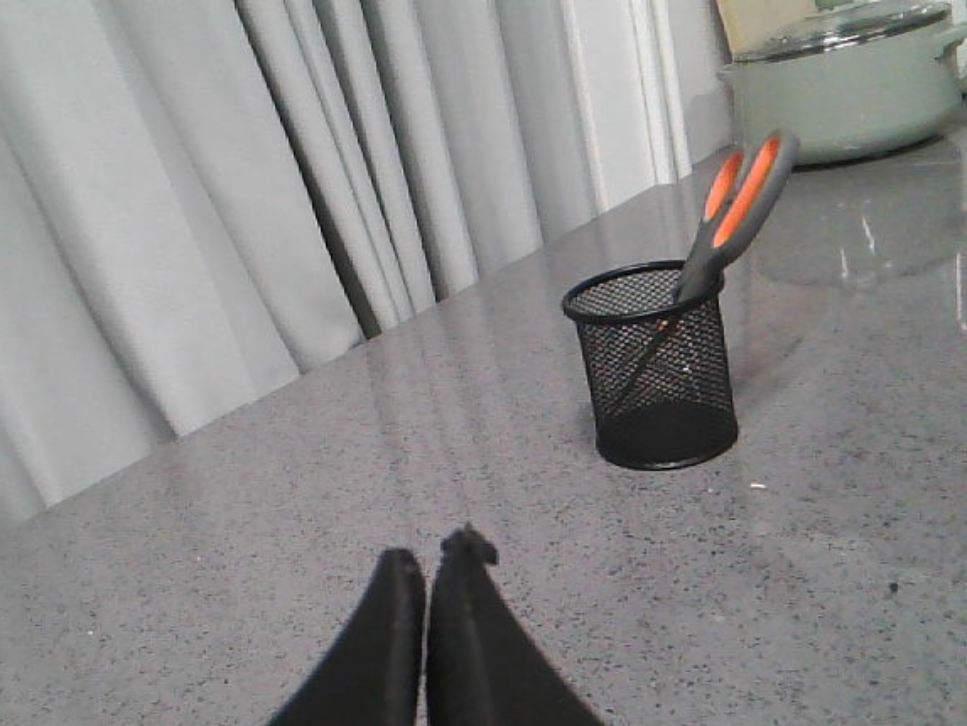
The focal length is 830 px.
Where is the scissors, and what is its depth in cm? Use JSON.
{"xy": [748, 186], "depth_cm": 44.4}
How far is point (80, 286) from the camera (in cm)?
65.7
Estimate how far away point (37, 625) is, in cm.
47.9
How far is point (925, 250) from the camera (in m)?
0.671
